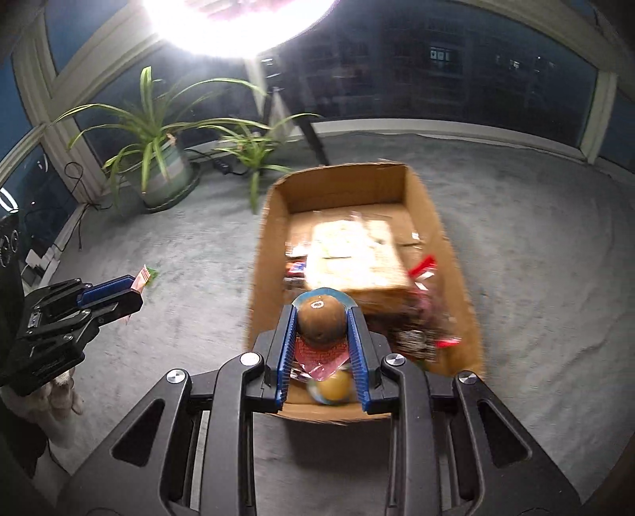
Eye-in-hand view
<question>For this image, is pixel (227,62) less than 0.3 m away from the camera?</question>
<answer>no</answer>
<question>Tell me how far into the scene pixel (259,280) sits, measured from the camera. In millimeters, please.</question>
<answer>212 mm</answer>
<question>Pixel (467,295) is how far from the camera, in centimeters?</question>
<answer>16.3 cm</answer>
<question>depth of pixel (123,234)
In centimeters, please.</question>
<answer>39.4 cm</answer>
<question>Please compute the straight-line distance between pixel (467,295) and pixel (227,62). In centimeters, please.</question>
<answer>54.1 cm</answer>
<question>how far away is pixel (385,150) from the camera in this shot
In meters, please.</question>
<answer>0.409 m</answer>
